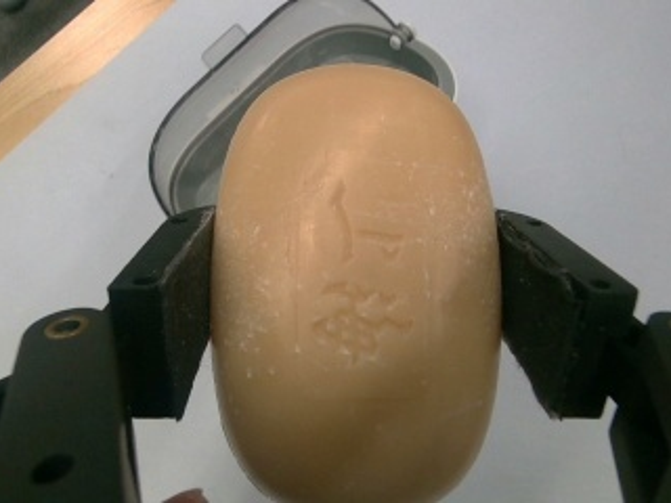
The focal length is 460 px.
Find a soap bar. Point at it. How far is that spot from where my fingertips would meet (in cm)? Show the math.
Where the fingertips would meet: at (343, 232), depth ~ 10.8 cm
Soap bar: at (355, 254), depth ~ 7.6 cm
Forward = object depth - fingertip depth = 7.6 - 10.8 = -3.2 cm
Right of the fingertips ~ 0.1 cm
Down from the fingertips ~ 0.5 cm
Total distance = sqrt(forward**2 + right**2 + down**2) = sqrt((-3.2)**2 + 0.1**2 + 0.5**2) = 3.2 cm
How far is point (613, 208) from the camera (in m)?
0.21
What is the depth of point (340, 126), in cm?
8.2
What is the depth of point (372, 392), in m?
0.07
